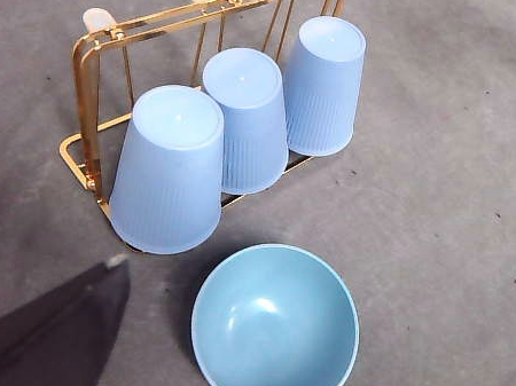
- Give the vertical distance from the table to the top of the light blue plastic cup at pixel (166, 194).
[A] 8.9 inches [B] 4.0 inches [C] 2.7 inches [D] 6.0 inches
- D
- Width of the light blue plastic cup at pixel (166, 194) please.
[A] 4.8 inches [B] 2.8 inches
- B
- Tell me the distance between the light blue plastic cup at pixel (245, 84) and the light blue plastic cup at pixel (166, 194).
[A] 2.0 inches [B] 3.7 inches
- B
